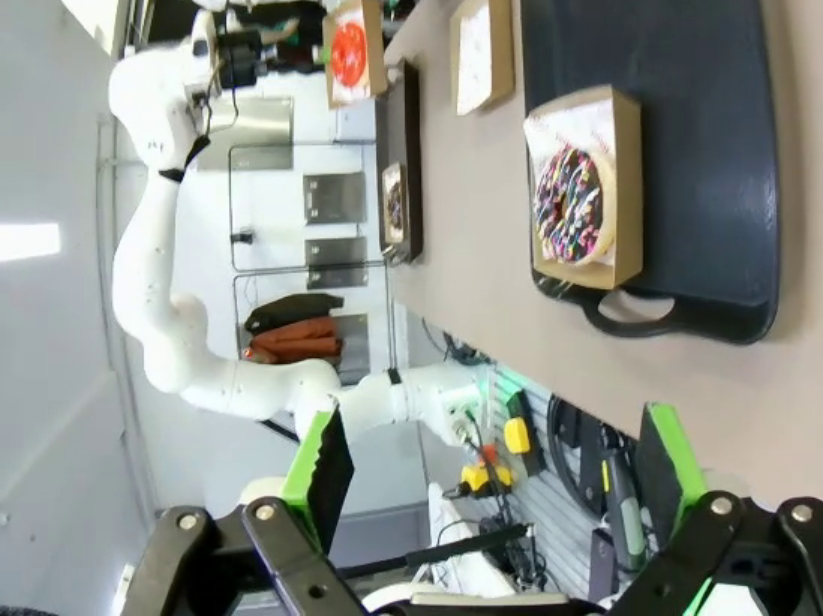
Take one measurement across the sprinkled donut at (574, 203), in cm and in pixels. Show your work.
Physical size ≈ 9.0 cm
Edge pixels: (572, 262), (577, 149)
Apparent size = √((577 − 572)² + (262 − 149)²) = 113 px
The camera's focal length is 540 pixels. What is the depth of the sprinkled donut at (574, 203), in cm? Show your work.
Distance from the camera = focal length × physical size / apparent size = 540 × 9.0 / 113 = 43.0 cm
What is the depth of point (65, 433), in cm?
244.8
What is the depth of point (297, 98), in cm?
402.8
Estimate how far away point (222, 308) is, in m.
3.96
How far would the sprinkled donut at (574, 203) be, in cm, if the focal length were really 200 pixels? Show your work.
Distance from the camera = focal length × physical size / apparent size = 200 × 9.0 / 113 = 15.9 cm
